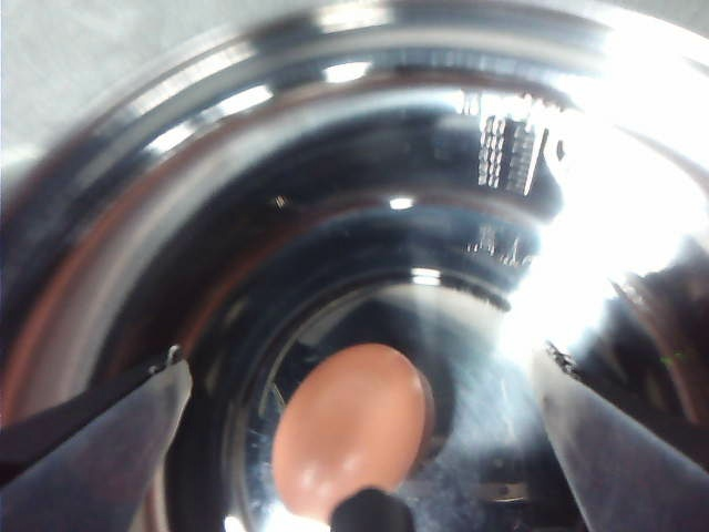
1. I'm curious how wide the egg at (350, 433) is. (in m) Tell me briefly.
Around 0.056 m, I'd say.
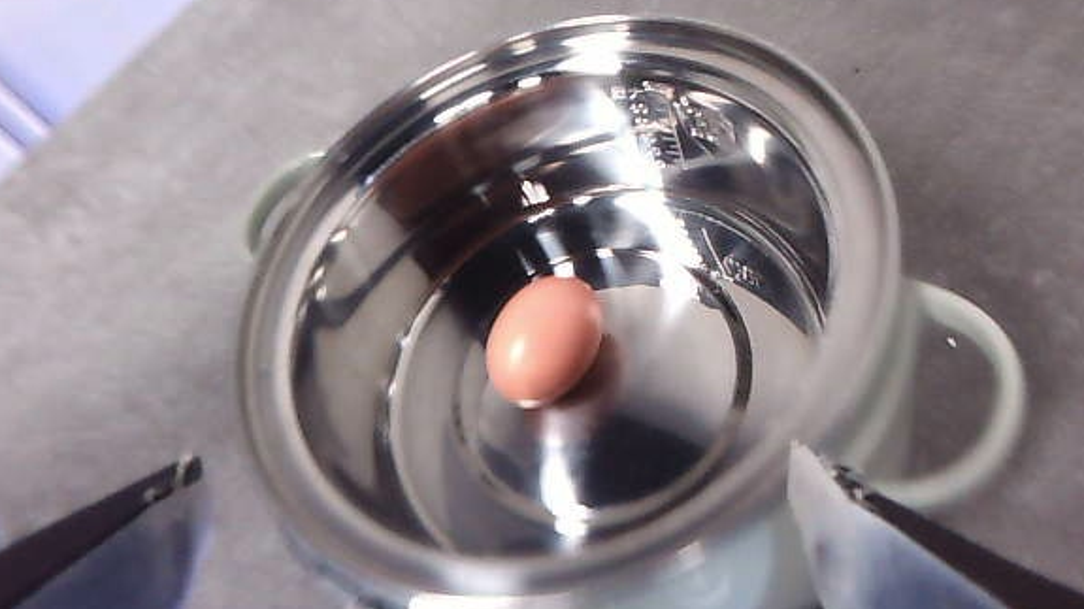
2. I'm curious how wide the exposed egg at (545, 340) is. (in m) Tell me briefly.
Around 0.044 m, I'd say.
